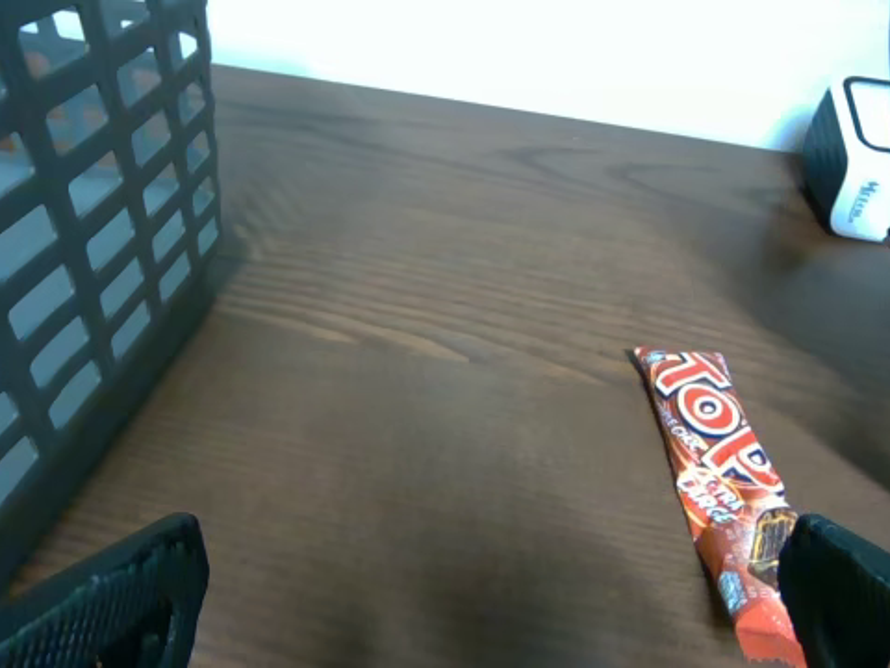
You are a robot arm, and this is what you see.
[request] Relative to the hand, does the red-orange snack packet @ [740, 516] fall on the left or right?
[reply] right
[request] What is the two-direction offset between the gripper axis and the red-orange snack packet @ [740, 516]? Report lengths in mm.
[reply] 104 right; 102 down
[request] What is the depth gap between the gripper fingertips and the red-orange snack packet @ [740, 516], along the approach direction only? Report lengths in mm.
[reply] 117
